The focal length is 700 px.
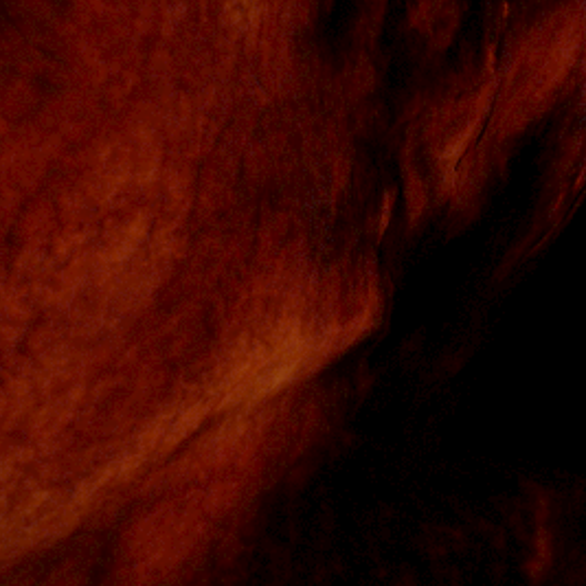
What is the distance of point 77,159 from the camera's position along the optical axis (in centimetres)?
207

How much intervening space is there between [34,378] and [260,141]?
3.75 feet

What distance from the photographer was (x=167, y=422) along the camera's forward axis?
2621 millimetres

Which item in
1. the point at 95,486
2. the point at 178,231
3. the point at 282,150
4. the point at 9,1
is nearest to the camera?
the point at 9,1

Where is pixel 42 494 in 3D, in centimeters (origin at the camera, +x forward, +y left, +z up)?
(242, 74, -61)

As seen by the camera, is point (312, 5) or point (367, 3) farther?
point (367, 3)

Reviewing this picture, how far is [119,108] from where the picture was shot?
2.16 metres

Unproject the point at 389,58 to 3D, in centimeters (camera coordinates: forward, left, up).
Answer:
(337, -49, 118)

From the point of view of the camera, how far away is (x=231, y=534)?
127 inches

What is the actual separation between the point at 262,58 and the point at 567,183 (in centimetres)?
310

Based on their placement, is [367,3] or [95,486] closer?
[95,486]

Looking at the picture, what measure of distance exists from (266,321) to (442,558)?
1.21m

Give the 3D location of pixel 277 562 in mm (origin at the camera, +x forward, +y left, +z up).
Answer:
(3126, 31, -1116)

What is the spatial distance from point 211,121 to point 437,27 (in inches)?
62.8

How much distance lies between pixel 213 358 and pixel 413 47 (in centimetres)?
188

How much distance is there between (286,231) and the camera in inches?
111

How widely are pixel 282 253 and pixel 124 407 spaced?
80 centimetres

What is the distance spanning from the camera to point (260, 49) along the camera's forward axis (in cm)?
277

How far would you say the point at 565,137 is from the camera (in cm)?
467

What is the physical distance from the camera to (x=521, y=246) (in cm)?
486

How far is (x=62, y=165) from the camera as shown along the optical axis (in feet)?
6.72

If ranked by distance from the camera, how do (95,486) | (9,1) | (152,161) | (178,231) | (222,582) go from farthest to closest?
(222,582)
(95,486)
(178,231)
(152,161)
(9,1)
